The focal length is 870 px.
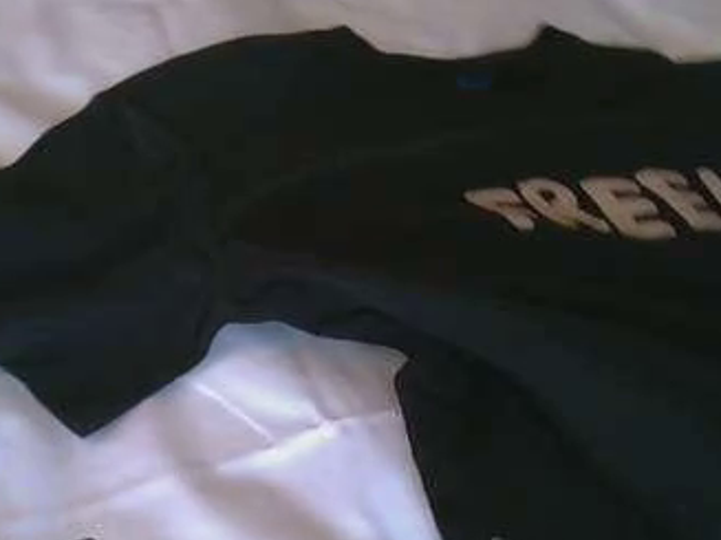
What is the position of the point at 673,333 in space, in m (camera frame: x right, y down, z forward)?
(0.145, 0.031, 0.427)

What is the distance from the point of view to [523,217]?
19.73 inches

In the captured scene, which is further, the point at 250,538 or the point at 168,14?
the point at 168,14

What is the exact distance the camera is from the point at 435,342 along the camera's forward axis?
1.261ft

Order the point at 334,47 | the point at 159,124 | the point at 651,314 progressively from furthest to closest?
the point at 334,47 > the point at 159,124 > the point at 651,314

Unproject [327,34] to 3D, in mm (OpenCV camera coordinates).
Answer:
(-24, -155, 594)

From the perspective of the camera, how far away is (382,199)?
0.484 m

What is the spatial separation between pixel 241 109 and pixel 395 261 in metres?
0.154

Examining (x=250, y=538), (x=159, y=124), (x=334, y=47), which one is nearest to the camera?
(x=250, y=538)

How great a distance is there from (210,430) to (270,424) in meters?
0.024

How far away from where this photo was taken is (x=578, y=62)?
65.8cm

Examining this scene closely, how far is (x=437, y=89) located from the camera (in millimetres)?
590

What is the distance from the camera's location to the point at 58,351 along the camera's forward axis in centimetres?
35.8

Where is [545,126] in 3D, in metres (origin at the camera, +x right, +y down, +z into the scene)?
(0.116, -0.090, 0.585)

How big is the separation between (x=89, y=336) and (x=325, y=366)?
0.103 metres

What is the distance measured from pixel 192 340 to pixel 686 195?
1.080ft

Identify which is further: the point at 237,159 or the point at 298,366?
the point at 237,159

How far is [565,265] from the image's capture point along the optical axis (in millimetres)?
472

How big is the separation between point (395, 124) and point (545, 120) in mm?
105

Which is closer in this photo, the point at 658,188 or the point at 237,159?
the point at 237,159

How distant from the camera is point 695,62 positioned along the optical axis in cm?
69.2

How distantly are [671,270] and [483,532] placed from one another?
22.2cm

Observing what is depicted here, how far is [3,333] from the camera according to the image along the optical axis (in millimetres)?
355
